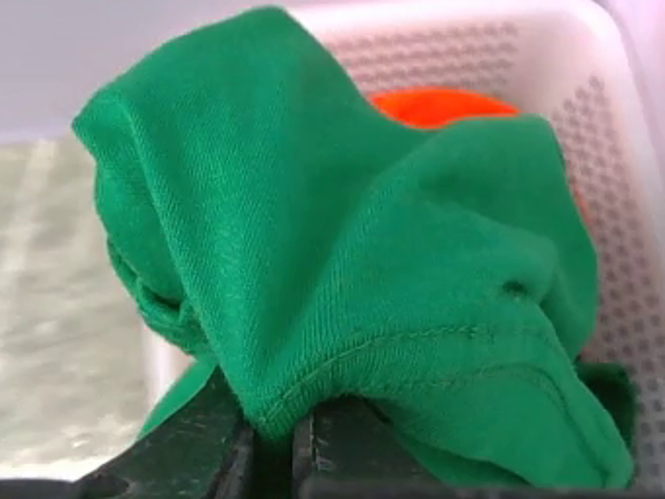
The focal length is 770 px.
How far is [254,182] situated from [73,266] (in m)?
0.410

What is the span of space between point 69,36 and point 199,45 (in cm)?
33.2

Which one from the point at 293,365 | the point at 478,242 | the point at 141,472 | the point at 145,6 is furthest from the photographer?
the point at 145,6

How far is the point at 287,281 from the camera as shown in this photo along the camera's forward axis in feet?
0.370

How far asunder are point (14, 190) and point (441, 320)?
0.464m

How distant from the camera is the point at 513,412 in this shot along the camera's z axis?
12.6 cm

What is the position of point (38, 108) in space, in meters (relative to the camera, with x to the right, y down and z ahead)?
(-0.194, -0.093, 0.499)

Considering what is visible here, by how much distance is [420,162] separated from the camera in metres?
0.139

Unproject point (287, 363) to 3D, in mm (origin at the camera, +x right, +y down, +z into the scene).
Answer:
(-6, 15, 104)

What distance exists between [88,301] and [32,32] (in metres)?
0.169

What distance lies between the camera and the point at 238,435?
0.302ft

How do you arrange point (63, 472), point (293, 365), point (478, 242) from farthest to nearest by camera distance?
point (63, 472) > point (478, 242) > point (293, 365)

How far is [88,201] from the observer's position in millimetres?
511

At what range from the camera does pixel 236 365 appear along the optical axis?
0.344ft

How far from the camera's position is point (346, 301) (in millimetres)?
112

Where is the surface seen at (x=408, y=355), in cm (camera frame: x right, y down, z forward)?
(1.1, 1.5, 11.0)

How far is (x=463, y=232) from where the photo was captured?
0.434ft

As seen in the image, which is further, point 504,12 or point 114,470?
point 504,12

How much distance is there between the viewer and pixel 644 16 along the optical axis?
1.349ft

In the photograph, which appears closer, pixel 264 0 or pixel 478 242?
pixel 478 242

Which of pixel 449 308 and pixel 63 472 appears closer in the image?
pixel 449 308

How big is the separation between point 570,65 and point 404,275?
1.211 feet

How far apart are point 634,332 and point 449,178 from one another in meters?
0.304
